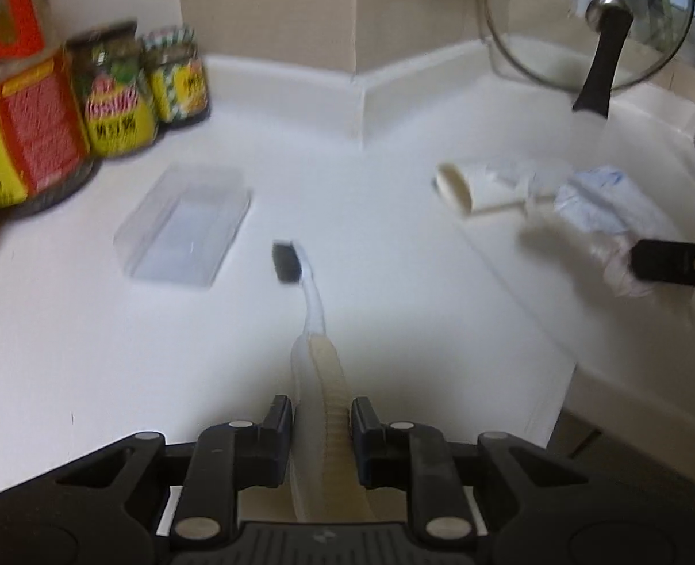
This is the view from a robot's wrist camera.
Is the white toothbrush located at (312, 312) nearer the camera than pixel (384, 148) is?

yes

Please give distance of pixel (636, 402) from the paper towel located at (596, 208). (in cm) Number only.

10.1

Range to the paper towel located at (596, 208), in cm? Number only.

18.3

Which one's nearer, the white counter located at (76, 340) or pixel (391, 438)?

pixel (391, 438)

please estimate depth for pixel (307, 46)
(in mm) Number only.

324

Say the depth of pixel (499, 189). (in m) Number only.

0.273

